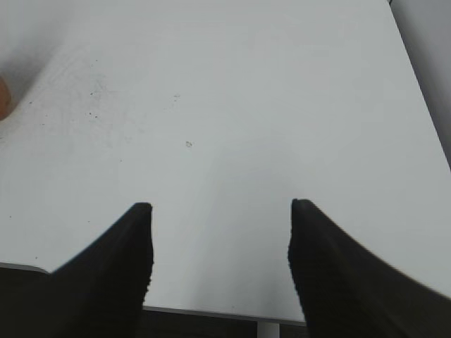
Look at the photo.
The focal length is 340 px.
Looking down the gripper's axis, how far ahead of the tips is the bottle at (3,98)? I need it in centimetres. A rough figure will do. 32 cm.
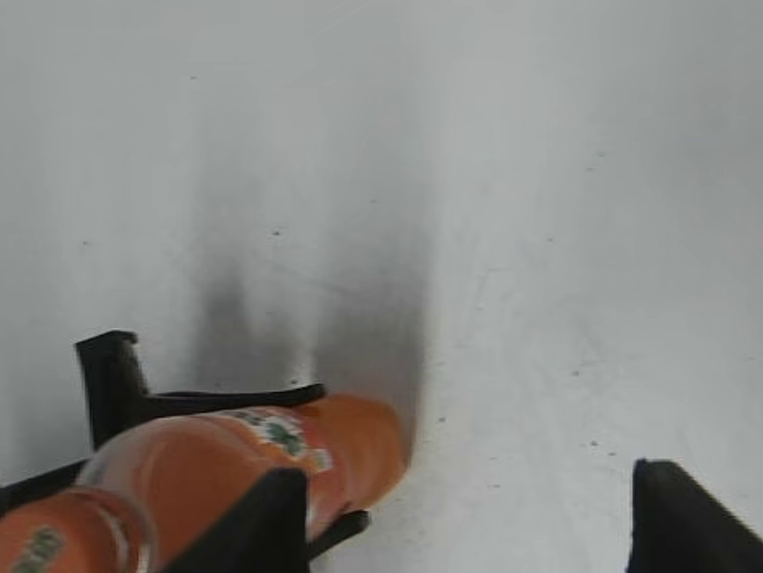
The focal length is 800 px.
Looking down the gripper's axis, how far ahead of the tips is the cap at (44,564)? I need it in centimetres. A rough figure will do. 5 cm.
